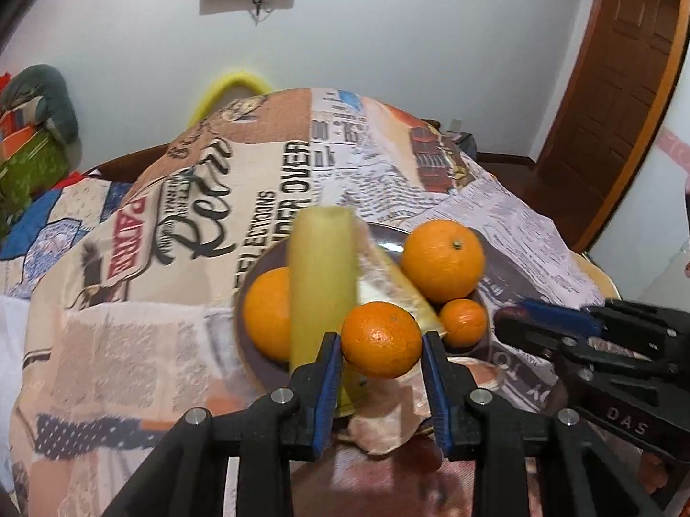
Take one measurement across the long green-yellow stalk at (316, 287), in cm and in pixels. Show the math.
True size ~ 3.3 cm
Endpoints: (291, 288), (357, 287)
Apparent size = sqrt((357 - 291)**2 + (288 - 287)**2) = 66 px
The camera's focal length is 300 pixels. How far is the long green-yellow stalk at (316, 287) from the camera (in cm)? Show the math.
Depth = focal length * true size / apparent size = 300 * 3.3 / 66 = 15.0 cm
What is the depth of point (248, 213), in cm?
32.4
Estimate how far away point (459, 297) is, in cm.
22.1
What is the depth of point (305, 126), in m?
0.464
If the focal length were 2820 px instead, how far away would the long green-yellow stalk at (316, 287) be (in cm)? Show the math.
Depth = focal length * true size / apparent size = 2820 * 3.3 / 66 = 141.0 cm
